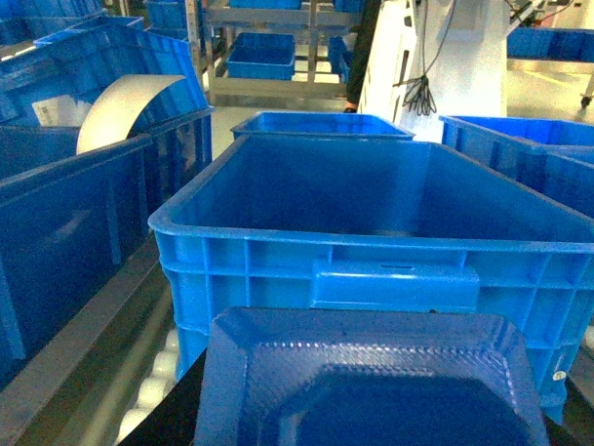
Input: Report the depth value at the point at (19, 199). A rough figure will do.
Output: The depth is 33 cm.
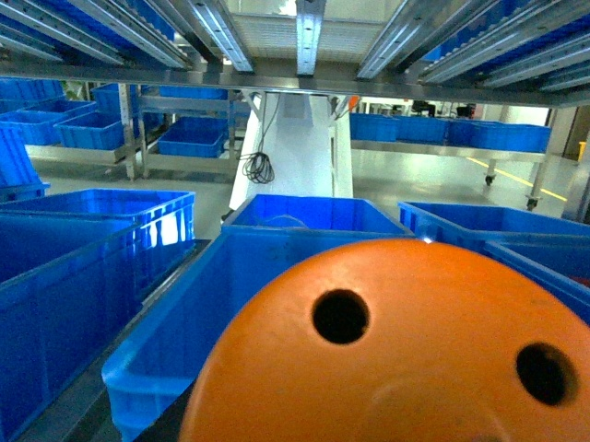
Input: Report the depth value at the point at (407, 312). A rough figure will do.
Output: The depth is 7 cm.
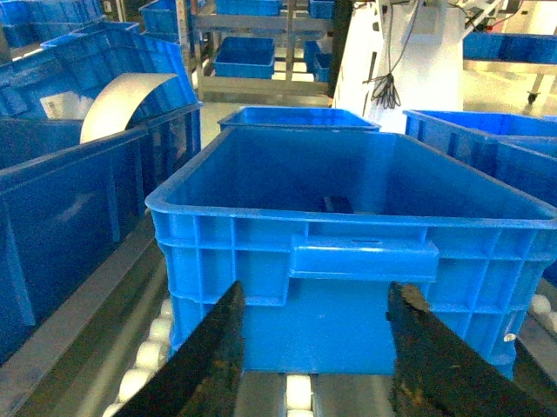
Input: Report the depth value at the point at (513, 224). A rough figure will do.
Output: The depth is 24 cm.
